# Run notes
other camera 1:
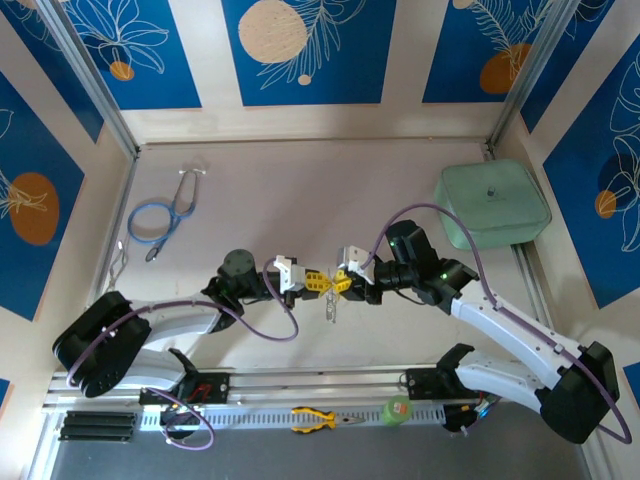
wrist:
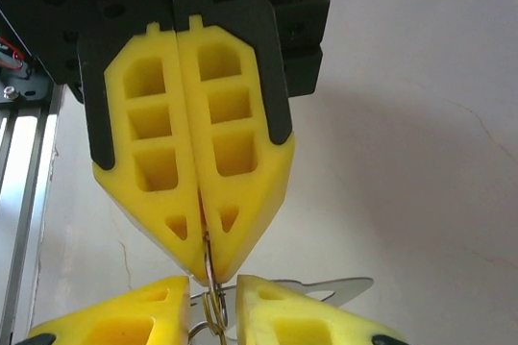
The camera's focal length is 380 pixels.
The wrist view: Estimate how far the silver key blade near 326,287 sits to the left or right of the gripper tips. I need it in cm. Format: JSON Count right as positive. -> {"right_cm": 8.4}
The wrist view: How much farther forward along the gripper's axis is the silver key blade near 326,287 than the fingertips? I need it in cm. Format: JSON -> {"value_cm": 13.8}
